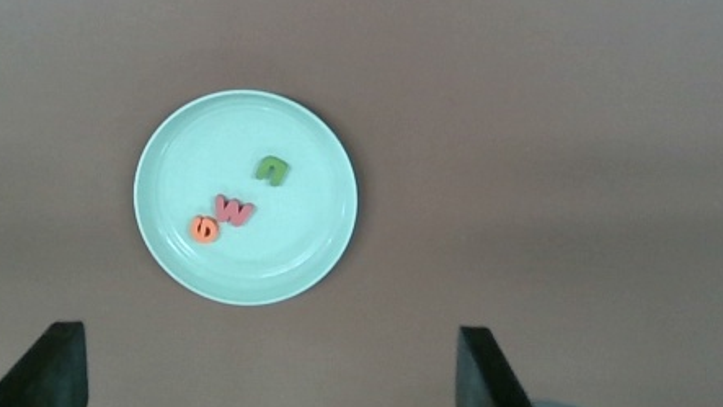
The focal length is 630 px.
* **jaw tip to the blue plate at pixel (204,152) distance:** 421 mm
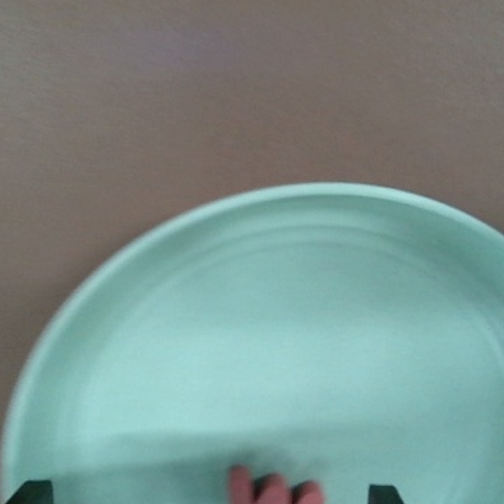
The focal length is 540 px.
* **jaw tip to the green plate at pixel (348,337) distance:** 69 mm
